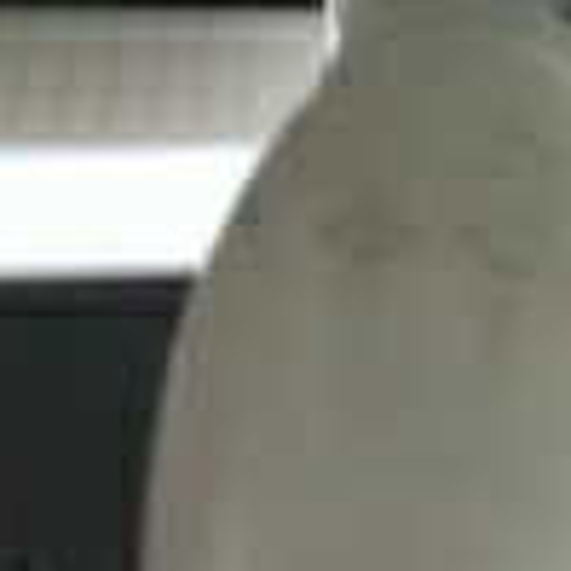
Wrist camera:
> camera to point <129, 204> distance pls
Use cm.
About 20.4 cm
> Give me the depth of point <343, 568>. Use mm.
About 71 mm
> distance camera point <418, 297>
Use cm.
About 7.5 cm
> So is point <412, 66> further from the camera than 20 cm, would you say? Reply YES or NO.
NO
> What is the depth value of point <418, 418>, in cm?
About 7.3 cm
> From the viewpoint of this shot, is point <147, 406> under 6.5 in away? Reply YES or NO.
NO
